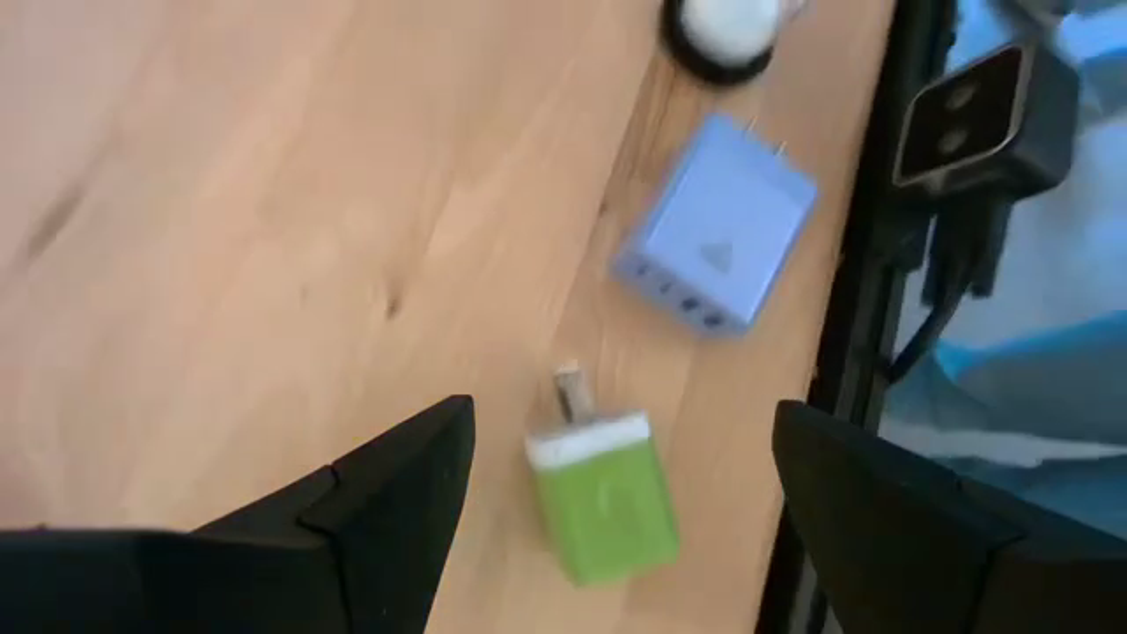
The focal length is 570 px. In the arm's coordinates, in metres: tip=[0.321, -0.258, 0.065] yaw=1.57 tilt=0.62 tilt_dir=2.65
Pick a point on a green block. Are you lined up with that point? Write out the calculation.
Green block: at (601, 478)
Going straight down, the gripper lands at: (548, 424)
Offset right in the picture ≈ 0.011 m
Offset up in the picture ≈ -0.014 m
Picture right, in the arm's axes = (cos(yaw), sin(yaw)) = (cos(1.57), sin(1.57)) = (0.001, 1.000)
Picture up, in the arm's axes = (-sin(yaw), cos(yaw)) = (-1.000, 0.001)
Move = offset right × picture right + offset up × picture up = 0.011 × (0.001, 1.000) + (-0.014) × (-1.000, 0.001) = (0.014, 0.011) m
New position = tip + move = (0.321, -0.258) + (0.014, 0.011) = (0.335, -0.247) m
Distance to move = √(0.014² + 0.011²) = 0.018 m
Lined up (within 0.02 m)? 0.018 < 0.02, so yes
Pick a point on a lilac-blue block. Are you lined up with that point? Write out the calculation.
Lilac-blue block: at (701, 258)
Going straight down, the gripper lands at: (548, 424)
Offset right in the picture ≈ 0.044 m
Offset up in the picture ≈ 0.049 m
Picture right, in the arm's axes = (cos(yaw), sin(yaw)) = (cos(1.57), sin(1.57)) = (0.001, 1.000)
Picture up, in the arm's axes = (-sin(yaw), cos(yaw)) = (-1.000, 0.001)
Move = offset right × picture right + offset up × picture up = 0.044 × (0.001, 1.000) + 0.049 × (-1.000, 0.001) = (-0.049, 0.044) m
New position = tip + move = (0.321, -0.258) + (-0.049, 0.044) = (0.272, -0.214) m
Distance to move = √((-0.049)² + 0.044²) = 0.066 m
Lined up (within 0.02 m)? 0.066 ≥ 0.02, so no
